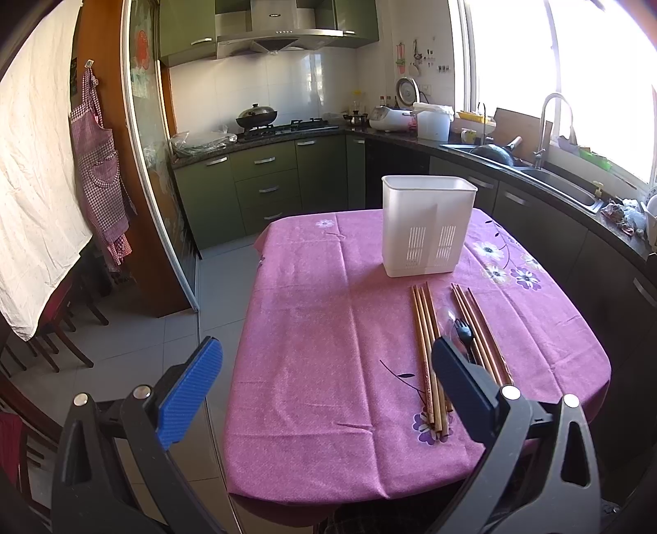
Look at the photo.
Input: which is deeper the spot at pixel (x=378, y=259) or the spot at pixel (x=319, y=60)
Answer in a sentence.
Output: It would be the spot at pixel (x=319, y=60).
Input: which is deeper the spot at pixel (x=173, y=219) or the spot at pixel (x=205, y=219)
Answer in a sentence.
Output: It would be the spot at pixel (x=205, y=219).
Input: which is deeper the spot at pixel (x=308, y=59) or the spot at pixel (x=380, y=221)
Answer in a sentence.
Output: It would be the spot at pixel (x=308, y=59).
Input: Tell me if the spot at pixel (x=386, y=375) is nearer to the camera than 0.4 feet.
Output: nope
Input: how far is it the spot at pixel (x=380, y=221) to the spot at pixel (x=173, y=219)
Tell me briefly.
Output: 4.3 feet
